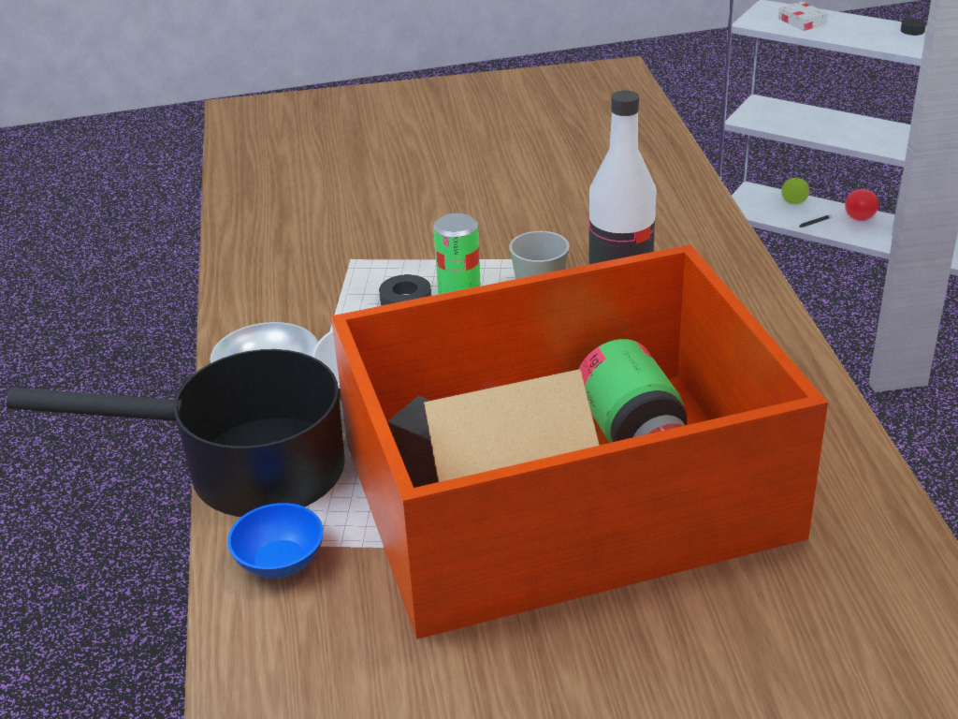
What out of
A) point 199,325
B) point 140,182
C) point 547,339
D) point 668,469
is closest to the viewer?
point 668,469

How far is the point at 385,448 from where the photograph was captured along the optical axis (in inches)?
46.27

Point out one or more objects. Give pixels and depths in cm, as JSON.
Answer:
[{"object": "box", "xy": [510, 425], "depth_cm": 124.7}, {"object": "can", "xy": [457, 253], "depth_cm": 156.6}]

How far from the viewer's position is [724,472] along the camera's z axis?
1215 millimetres

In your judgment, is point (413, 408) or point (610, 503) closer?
point (610, 503)

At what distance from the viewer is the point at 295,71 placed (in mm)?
4129

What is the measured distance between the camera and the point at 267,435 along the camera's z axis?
146.4 cm

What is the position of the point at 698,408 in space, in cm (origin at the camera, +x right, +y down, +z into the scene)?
(24.5, 5.5, 147.4)

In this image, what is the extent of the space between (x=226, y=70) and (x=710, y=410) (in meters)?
2.975

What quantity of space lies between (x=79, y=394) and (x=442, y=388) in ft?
1.244

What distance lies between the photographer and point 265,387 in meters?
1.466

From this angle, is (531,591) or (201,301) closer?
(531,591)

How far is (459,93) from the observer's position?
7.192 ft

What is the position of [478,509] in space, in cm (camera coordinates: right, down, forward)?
(0.0, 13.1, 115.0)

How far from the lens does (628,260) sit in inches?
55.80

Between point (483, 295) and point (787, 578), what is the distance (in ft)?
1.368

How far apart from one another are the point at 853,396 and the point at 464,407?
0.490 metres

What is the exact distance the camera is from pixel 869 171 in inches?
139.86
